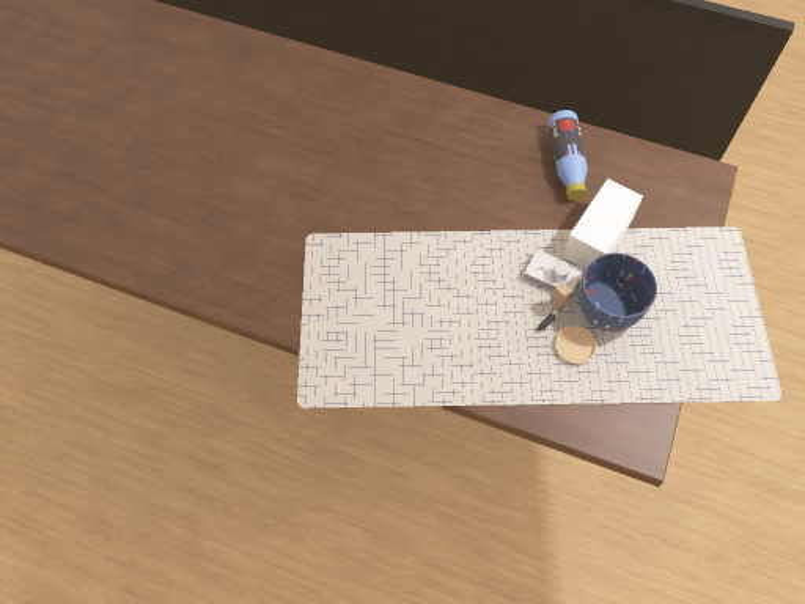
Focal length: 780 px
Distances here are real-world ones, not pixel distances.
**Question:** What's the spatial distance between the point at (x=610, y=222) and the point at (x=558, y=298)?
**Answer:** Around 14.1 cm

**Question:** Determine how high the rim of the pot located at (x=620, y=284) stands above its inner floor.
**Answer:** Around 6.4 cm

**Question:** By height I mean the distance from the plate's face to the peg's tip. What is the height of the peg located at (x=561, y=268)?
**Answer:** Around 2.1 cm

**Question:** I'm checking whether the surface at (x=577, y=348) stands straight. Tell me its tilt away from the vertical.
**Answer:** Around 90 deg

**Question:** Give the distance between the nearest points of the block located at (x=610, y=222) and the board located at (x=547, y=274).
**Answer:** Around 1.0 cm

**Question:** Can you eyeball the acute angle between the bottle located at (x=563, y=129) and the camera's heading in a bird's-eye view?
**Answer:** Around 2 deg

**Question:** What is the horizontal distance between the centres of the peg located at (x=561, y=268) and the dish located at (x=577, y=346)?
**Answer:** Around 11.1 cm

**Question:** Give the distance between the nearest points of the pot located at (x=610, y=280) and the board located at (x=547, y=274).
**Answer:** Around 0.9 cm

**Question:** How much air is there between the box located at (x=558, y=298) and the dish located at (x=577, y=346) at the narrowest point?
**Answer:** Around 2.9 cm

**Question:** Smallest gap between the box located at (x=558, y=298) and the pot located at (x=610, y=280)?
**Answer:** Around 1.3 cm

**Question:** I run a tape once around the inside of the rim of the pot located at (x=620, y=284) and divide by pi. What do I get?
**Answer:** Around 10.0 cm

